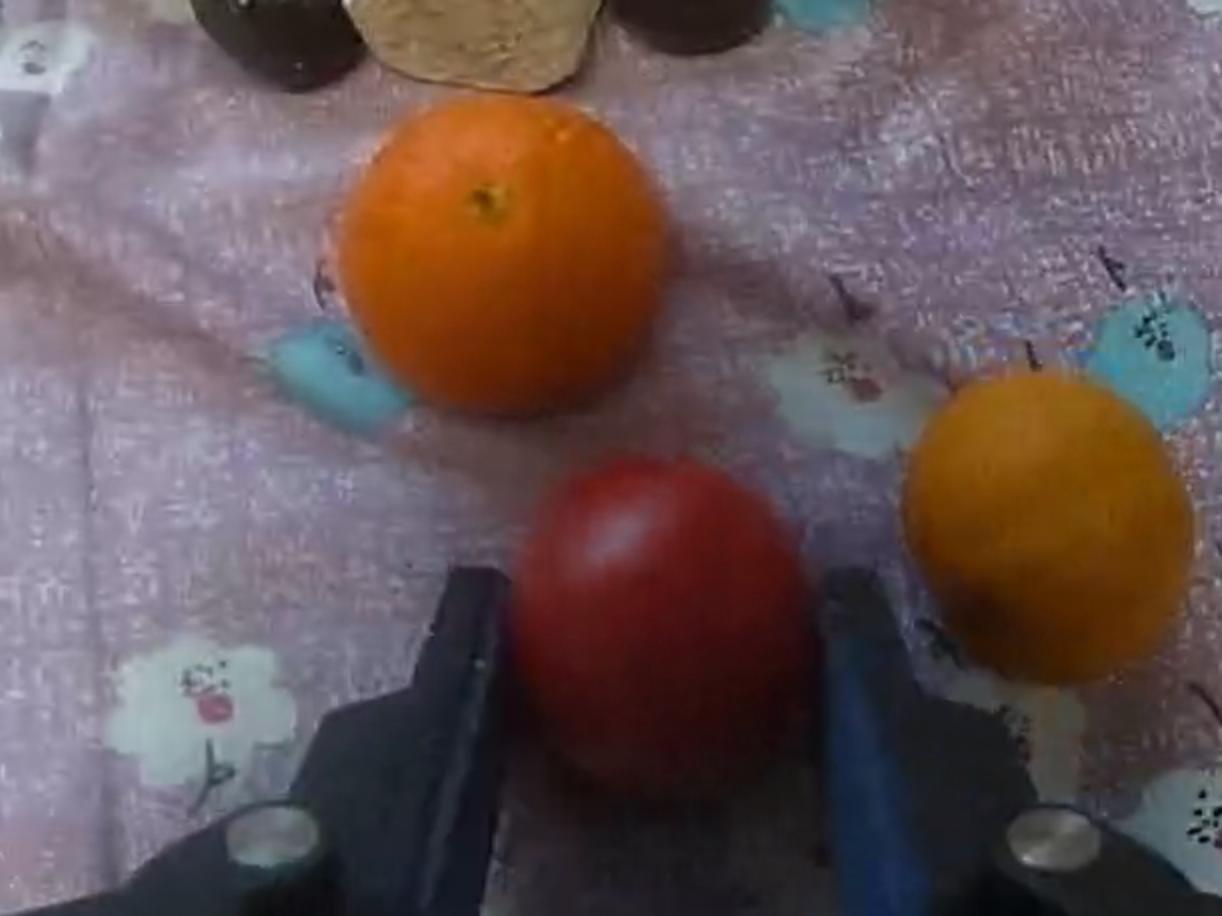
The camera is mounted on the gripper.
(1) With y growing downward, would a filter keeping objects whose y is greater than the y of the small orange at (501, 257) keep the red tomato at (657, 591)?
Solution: Yes.
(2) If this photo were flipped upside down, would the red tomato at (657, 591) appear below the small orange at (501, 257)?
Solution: No.
